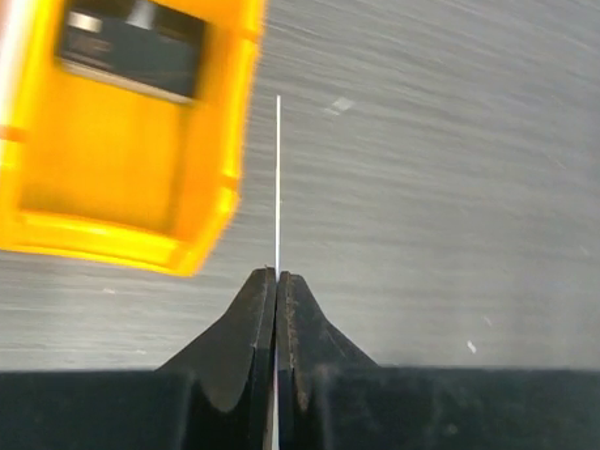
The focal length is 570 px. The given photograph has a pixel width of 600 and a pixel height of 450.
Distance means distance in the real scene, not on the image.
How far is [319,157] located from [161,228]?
0.14 meters

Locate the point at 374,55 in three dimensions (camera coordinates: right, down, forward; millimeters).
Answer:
(61, -140, 465)

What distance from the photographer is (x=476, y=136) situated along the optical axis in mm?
515

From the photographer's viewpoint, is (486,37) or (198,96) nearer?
(198,96)

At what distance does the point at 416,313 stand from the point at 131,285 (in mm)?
237

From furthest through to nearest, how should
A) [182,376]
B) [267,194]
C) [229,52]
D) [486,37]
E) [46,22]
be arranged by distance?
[486,37] → [267,194] → [229,52] → [46,22] → [182,376]

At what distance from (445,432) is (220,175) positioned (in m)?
0.30

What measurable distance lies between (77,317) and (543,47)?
1.617 feet

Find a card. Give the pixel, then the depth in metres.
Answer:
(276,183), 0.419 metres

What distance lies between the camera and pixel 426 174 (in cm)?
48.7

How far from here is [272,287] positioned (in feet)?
0.41

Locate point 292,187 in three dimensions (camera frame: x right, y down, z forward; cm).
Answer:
(-0.6, -2.8, 42.7)

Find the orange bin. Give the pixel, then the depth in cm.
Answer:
[110, 156], 36.3 cm

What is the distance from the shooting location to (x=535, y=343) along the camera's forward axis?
542 millimetres

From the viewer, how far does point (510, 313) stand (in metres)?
0.53

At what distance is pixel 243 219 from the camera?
408 mm

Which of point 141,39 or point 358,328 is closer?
point 141,39

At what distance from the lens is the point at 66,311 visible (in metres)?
0.35

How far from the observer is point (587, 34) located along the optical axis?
59.3cm
